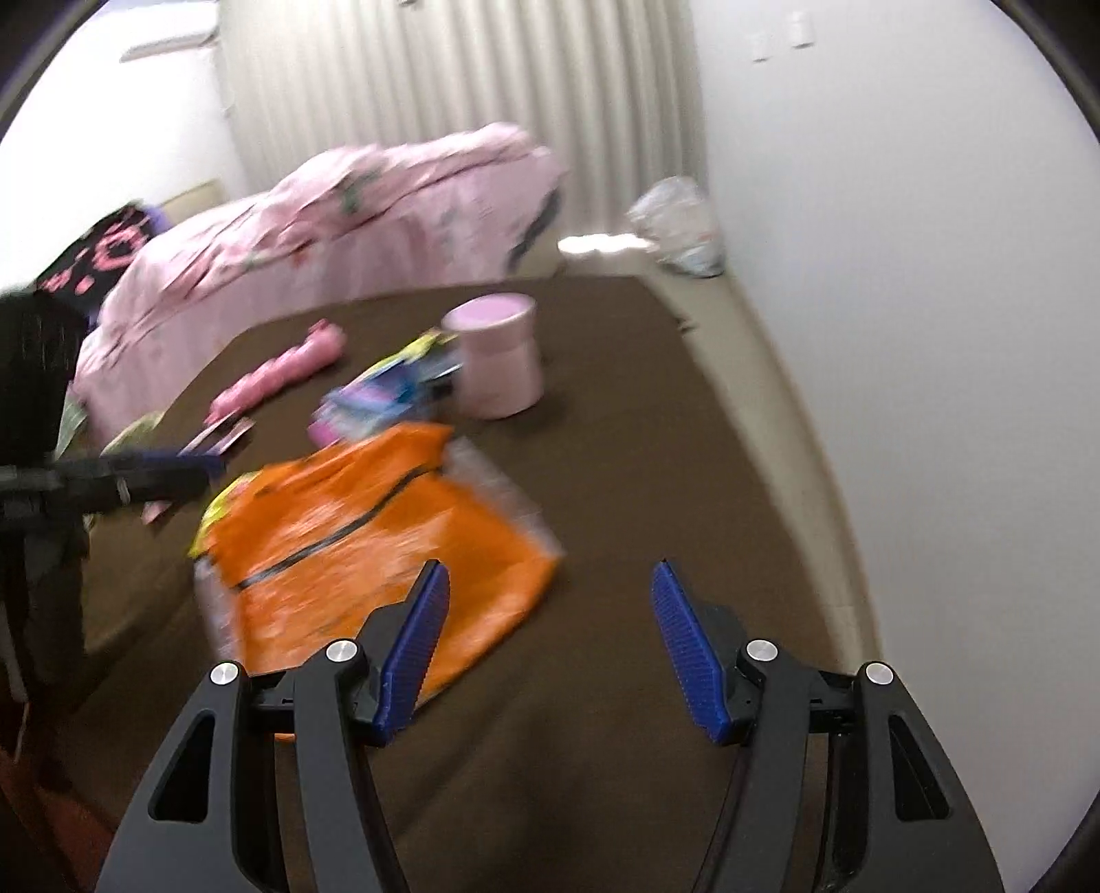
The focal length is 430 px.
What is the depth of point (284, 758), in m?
0.115
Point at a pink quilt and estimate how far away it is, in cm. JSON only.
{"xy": [368, 221], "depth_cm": 48.9}
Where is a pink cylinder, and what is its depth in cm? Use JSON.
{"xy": [494, 327], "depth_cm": 23.8}
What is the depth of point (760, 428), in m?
0.948
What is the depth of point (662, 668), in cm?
14.6
